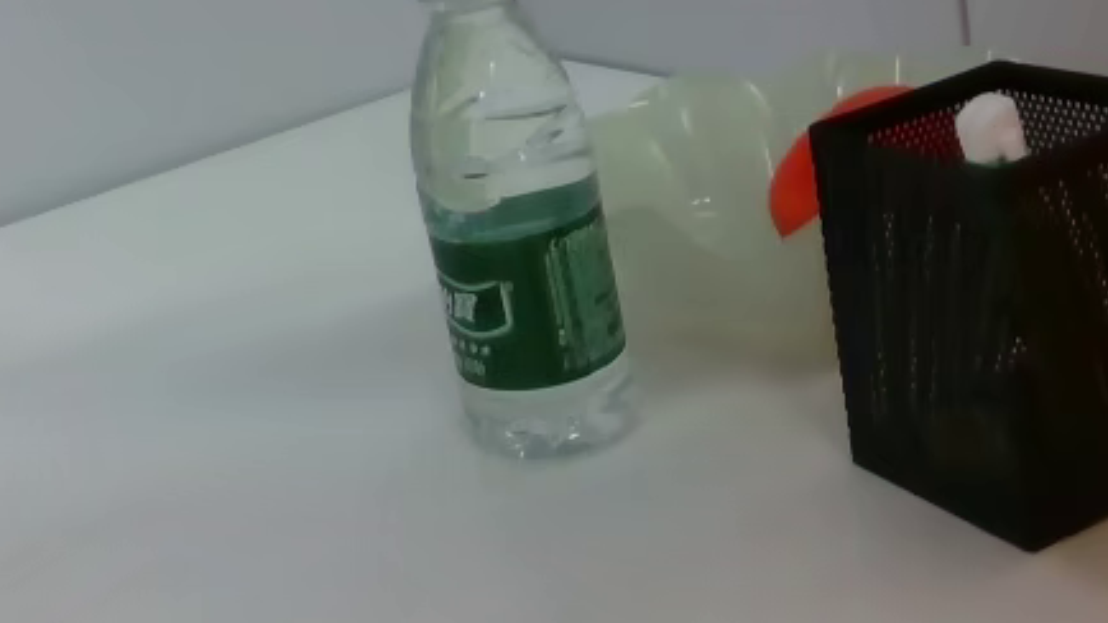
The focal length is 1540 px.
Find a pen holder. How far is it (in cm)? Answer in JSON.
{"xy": [981, 284], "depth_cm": 40.9}
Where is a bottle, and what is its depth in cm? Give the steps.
Location: (501, 136)
Opposite edges: (422, 208), (592, 175)
Span in pixels = √((592 − 422)² + (208 − 175)²) = 173 px
Real span ≈ 5.8 cm
Distance from the camera = focal length × real span ÷ span in pixels = 1540 × 5.8 ÷ 173 = 51.6 cm
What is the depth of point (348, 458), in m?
0.566
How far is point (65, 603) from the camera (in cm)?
51.2
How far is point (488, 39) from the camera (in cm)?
49.9
